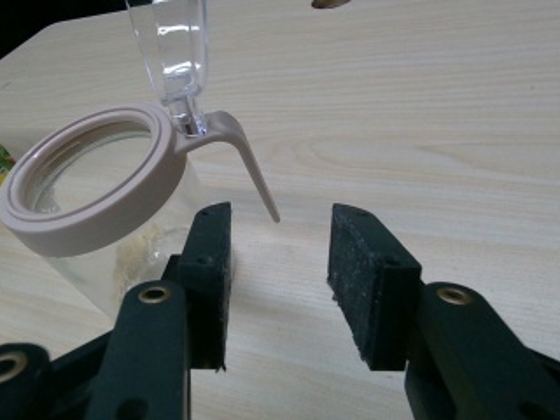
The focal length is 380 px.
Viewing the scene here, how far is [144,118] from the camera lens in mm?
166

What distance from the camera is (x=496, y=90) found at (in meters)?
0.27

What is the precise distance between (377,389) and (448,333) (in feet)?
0.37

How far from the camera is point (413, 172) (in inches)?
9.35

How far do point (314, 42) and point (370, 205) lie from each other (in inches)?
8.80

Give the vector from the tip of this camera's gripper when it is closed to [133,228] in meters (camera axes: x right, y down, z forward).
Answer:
(-0.055, 0.001, 0.027)

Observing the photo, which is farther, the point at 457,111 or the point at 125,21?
the point at 125,21

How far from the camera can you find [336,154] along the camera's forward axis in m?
0.26

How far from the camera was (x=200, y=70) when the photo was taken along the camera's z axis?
0.403ft

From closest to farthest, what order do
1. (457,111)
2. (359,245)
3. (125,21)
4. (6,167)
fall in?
(359,245)
(457,111)
(6,167)
(125,21)

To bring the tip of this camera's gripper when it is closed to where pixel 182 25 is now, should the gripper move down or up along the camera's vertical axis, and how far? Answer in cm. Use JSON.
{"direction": "up", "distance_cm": 6.2}

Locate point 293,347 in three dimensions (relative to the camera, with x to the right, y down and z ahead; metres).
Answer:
(0.006, 0.064, 0.179)

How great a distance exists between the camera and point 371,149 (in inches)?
10.18

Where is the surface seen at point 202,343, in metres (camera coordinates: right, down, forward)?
(-0.016, 0.028, 0.077)

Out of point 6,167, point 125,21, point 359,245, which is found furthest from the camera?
point 125,21

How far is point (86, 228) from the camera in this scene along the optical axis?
0.425ft

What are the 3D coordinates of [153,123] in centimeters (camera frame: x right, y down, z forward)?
(-5.5, -3.8, 16.1)

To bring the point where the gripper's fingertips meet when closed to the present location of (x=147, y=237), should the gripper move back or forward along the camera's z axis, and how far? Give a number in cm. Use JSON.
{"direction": "forward", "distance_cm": 3.5}

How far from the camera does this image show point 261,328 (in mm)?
188

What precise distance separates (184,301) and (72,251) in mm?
89

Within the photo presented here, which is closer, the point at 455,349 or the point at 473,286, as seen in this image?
the point at 455,349

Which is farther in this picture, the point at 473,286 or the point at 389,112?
the point at 389,112

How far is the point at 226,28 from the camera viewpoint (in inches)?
17.89

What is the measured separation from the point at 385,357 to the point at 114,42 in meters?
0.57

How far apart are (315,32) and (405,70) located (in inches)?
4.93

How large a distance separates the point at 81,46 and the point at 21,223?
0.52m

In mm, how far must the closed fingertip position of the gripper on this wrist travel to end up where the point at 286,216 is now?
122
